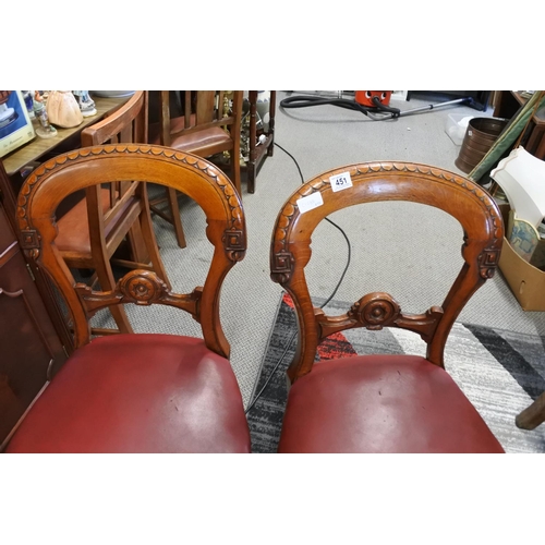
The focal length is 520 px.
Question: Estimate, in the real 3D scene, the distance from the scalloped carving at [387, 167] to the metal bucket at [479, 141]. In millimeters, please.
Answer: 1898mm

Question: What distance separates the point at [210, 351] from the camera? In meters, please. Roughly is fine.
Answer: 1.10m

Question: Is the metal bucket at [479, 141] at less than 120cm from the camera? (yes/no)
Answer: no

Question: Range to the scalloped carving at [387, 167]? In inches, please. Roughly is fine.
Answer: 36in

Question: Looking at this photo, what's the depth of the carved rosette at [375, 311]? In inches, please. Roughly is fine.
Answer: 40in

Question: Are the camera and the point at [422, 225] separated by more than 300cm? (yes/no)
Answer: no

